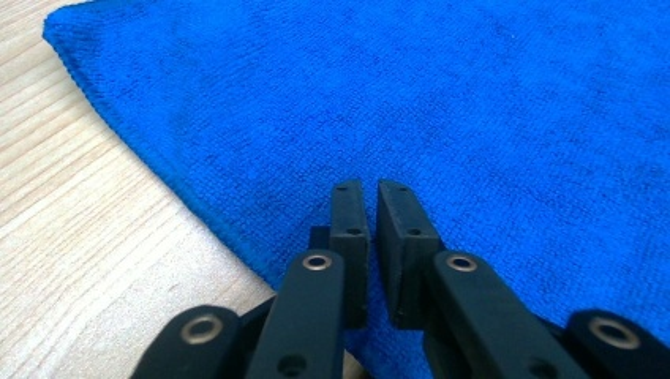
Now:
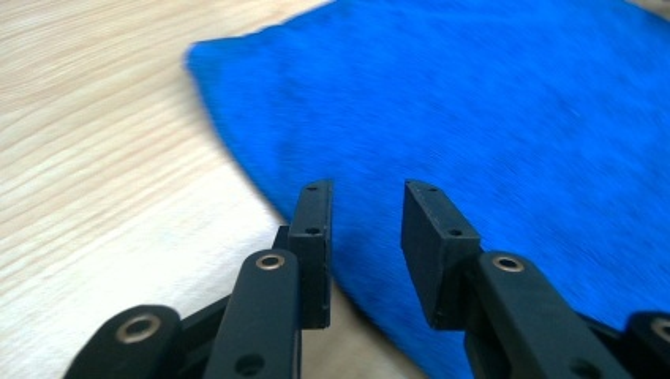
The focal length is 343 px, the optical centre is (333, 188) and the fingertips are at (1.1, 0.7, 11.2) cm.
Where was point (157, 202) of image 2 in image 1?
[37, 202]
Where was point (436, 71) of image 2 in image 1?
[355, 8]
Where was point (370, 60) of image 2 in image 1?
[275, 5]
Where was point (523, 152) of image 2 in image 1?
[455, 87]
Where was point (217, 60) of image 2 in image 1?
[89, 26]
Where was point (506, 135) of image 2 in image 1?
[436, 70]
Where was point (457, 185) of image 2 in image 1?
[382, 134]
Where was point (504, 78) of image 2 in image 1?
[433, 6]
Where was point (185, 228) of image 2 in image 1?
[72, 228]
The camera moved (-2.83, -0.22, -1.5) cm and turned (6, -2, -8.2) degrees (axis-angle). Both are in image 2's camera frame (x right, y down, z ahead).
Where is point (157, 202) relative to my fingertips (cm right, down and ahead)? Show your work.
Match in image 1: (37, 202)
Lens distortion: small
Without the rotation = (37, 202) rotated by (-6, 2, 8.2) degrees = (55, 197)
Shift in x = 55 - 157 = -102 px
Pixels from centre = 55 - 333 = -278 px
Depth = (focal length * move right - pixels from centre * move ahead) / shift = (343 * (-2.83) - (-278) * (-1.5)) / (-102) = (-970.69 - 417) / (-102) = -1387.69 / (-102) = 13.6 cm
Right of the camera = (x - centre x) * depth / focal length = (157 - 333) * 13.6 / 343 = -7.0 cm
Down from the camera = (y - centre y) * depth / focal length = (202 - 188) * 13.6 / 343 = 0.6 cm
From the fingertips = (right, down, depth) - fingertips = (-7.0, 0.6, 13.6) - (1.1, 0.7, 11.2) = (-8.1, -0.1, 2.4) cm
If I closed now, would that point be between the fingertips? no
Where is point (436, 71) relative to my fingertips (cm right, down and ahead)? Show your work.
Match in image 1: (355, 8)
Lens distortion: small
Without the rotation = (355, 8) rotated by (-6, 2, 8.2) degrees = (388, 56)
Shift in x = 388 - 436 = -48 px
Pixels from centre = 388 - 333 = 55 px
Depth = (focal length * move right - pixels from centre * move ahead) / shift = (343 * (-2.83) - 55 * (-1.5)) / (-48) = (-970.69 - (-82.5)) / (-48) = -888.19 / (-48) = 18.5 cm
Right of the camera = (x - centre x) * depth / focal length = (436 - 333) * 18.5 / 343 = 5.6 cm
Down from the camera = (y - centre y) * depth / focal length = (71 - 188) * 18.5 / 343 = -6.3 cm
From the fingertips = (right, down, depth) - fingertips = (5.6, -6.3, 18.5) - (1.1, 0.7, 11.2) = (4.5, -7.0, 7.3) cm
If I closed now, would that point be between the fingertips? no
